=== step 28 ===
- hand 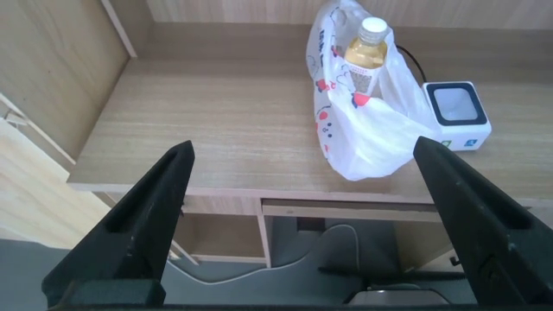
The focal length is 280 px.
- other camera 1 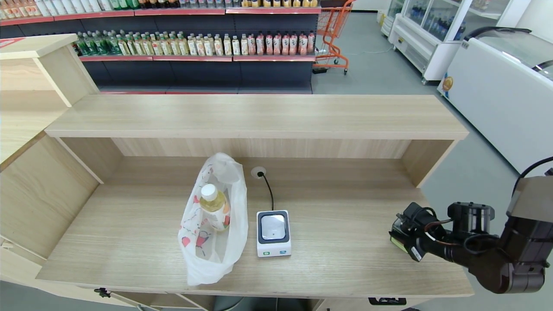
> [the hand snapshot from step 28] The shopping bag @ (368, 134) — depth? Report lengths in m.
Around 0.364 m.
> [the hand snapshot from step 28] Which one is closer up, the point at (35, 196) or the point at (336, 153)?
Closer: the point at (336, 153)
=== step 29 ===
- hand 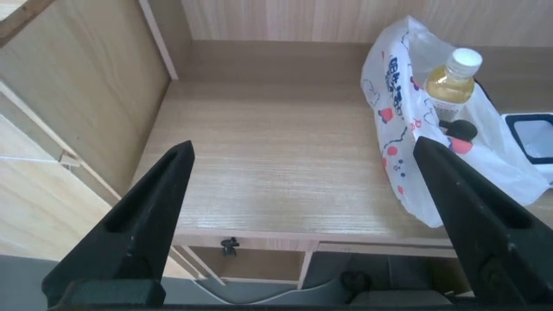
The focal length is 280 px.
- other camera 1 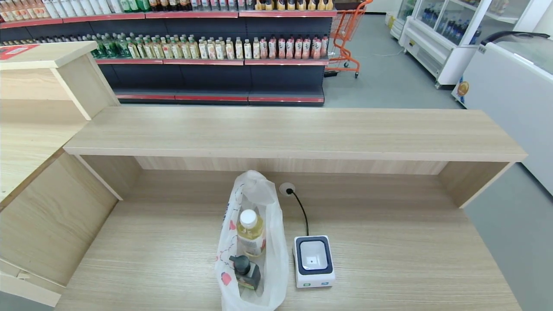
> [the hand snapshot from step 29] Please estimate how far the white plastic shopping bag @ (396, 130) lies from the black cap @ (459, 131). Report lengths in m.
Straight line: 0.111 m.
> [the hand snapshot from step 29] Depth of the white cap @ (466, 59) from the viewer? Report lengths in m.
The depth is 0.357 m.
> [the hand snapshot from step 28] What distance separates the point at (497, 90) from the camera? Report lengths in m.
It's roughly 0.568 m from the lens.
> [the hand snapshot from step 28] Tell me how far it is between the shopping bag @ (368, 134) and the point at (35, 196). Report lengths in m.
Close to 0.686 m.
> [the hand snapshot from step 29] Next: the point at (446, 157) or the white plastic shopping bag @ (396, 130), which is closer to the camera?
I'd say the point at (446, 157).
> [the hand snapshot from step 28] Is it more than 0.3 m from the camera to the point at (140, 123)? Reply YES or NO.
YES.
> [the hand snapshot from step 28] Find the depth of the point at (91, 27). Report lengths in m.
It's about 0.516 m away.
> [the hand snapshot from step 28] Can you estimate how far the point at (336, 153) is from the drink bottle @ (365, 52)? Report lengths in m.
0.151 m or so.
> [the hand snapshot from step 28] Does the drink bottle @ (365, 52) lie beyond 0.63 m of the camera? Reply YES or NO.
NO.
